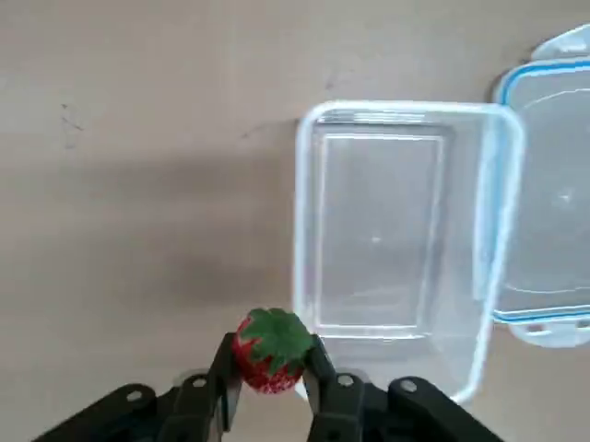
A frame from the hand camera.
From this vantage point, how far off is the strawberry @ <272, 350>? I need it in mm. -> 132
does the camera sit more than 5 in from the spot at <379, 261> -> yes
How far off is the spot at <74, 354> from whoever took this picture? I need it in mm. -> 309
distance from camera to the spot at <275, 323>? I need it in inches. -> 5.6
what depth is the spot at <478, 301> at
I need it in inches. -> 11.4
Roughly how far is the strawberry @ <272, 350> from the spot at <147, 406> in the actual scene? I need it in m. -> 0.047
